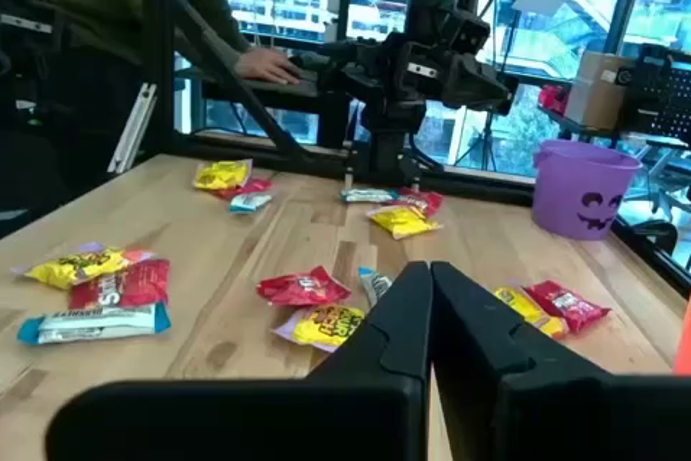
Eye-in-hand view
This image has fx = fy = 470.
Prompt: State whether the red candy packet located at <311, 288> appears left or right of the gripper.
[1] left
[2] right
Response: 1

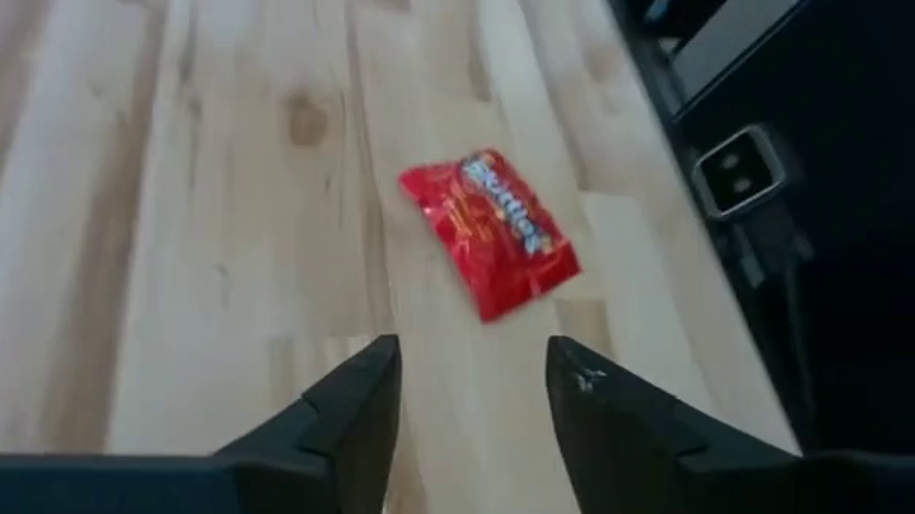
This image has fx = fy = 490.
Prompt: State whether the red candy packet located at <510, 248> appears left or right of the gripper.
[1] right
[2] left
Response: 1

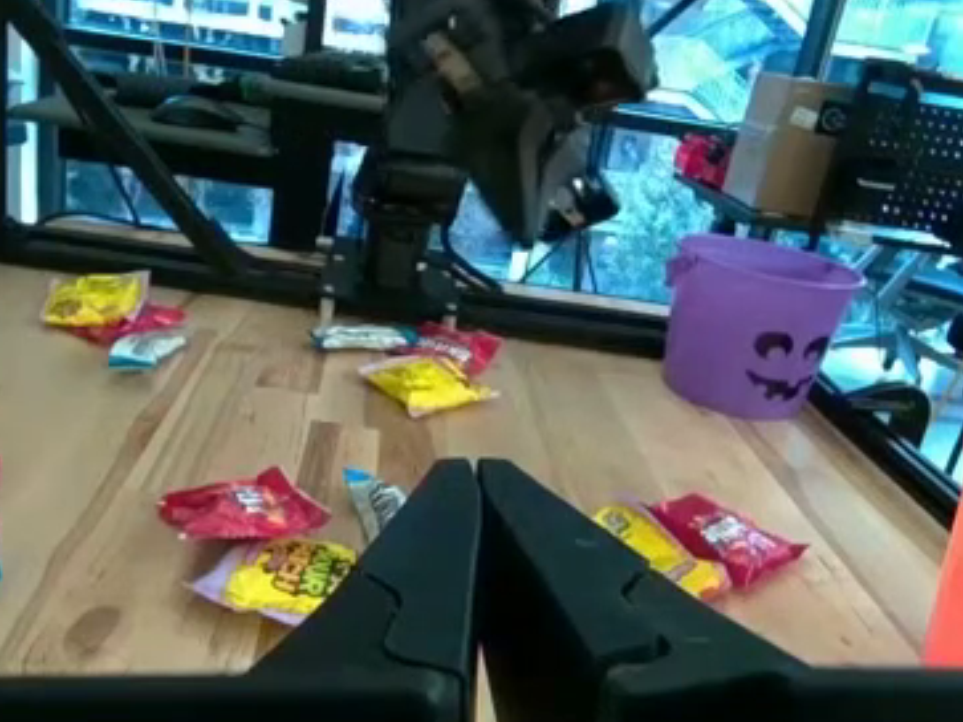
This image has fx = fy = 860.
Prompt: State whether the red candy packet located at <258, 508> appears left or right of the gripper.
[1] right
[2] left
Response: 2

